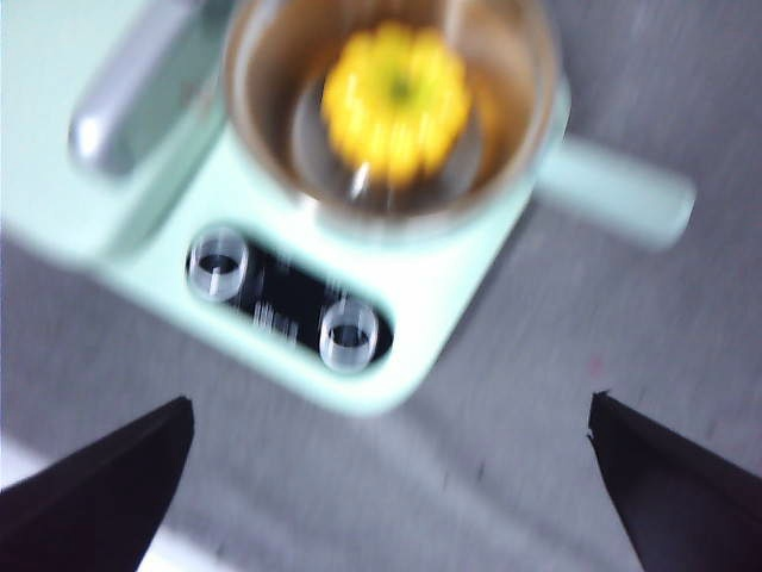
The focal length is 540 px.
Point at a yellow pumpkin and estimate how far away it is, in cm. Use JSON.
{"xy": [395, 103], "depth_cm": 28.1}
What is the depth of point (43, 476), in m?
0.087
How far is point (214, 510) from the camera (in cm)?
36.7
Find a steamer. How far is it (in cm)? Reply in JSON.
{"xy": [543, 144], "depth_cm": 24.6}
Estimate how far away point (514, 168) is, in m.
0.244
